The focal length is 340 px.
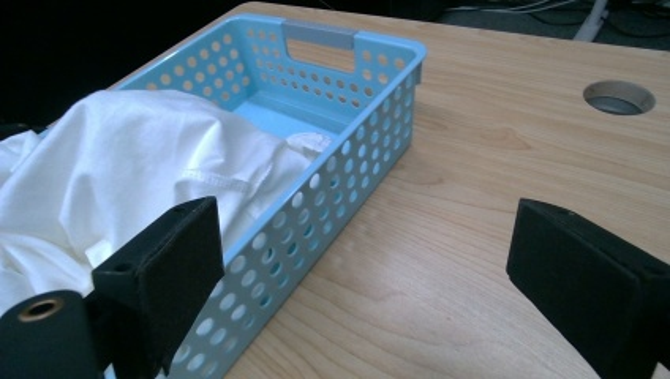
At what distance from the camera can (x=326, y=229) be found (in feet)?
0.748

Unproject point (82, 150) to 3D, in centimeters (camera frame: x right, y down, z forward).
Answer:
(-13.3, -2.0, 18.0)

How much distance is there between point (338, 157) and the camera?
7.83 inches

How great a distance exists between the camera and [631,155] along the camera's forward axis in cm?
25.2

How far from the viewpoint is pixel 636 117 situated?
10.82 inches

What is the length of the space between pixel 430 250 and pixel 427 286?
0.026 meters

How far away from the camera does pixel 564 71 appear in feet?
1.069

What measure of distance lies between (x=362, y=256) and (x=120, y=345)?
0.598ft

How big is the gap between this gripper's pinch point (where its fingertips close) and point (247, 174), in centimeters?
9.9

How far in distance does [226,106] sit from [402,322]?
275 millimetres

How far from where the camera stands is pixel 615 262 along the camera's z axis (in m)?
0.064

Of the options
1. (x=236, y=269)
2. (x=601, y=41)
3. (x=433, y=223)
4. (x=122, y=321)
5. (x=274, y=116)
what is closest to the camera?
(x=122, y=321)

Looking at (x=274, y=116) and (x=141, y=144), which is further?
(x=274, y=116)

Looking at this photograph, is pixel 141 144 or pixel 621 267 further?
pixel 141 144

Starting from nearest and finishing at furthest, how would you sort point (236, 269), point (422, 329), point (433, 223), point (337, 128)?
point (236, 269), point (422, 329), point (433, 223), point (337, 128)

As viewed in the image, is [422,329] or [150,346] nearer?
[150,346]

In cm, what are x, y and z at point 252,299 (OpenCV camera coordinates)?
(-4.5, 6.0, 18.6)

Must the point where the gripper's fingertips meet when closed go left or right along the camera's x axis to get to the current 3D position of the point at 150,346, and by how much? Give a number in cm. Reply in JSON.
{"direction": "left", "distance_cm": 4.3}

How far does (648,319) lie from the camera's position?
0.198ft

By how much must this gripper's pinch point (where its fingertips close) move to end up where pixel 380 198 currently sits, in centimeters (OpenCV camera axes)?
(2.6, 0.0, 15.2)

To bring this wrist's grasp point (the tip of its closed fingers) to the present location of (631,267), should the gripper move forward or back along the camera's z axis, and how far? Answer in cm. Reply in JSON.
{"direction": "back", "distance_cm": 5.1}

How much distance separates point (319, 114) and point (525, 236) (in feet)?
0.889

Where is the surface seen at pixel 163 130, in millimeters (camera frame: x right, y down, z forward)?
(-90, -31, 180)

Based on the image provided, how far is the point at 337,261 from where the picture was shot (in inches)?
9.25

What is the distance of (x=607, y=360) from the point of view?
6.7 cm
